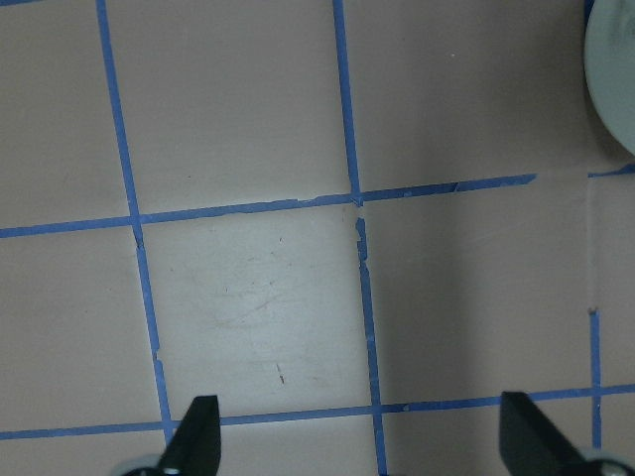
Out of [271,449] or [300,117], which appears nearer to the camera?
[300,117]

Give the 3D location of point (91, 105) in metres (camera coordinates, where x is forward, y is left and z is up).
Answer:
(0.471, 0.238, 0.134)

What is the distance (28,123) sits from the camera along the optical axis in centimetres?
47.7

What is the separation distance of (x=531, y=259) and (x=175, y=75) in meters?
0.409

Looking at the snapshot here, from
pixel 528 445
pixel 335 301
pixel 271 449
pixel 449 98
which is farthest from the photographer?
pixel 271 449

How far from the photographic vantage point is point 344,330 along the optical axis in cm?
50.4

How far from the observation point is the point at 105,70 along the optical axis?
46.4cm

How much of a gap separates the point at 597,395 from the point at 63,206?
2.011 feet

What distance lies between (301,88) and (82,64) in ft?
0.723

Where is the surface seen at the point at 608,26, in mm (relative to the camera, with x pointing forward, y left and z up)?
(424, -260, 194)

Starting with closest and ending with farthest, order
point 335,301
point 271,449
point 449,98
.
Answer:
point 449,98 → point 335,301 → point 271,449

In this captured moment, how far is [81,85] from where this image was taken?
46.8cm

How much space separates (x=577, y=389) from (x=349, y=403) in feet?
0.821

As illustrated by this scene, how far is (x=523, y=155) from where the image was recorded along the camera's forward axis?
1.525 feet

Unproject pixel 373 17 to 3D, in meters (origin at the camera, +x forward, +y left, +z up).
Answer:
(0.447, -0.046, 0.212)

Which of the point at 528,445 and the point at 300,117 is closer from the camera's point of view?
the point at 528,445

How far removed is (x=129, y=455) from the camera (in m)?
0.541

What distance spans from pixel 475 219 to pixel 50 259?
1.498 ft

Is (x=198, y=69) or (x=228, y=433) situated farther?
(x=228, y=433)

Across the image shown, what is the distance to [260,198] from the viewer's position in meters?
0.483

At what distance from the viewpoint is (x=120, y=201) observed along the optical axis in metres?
0.489

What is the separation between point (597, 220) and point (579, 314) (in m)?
0.101

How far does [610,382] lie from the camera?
19.81 inches
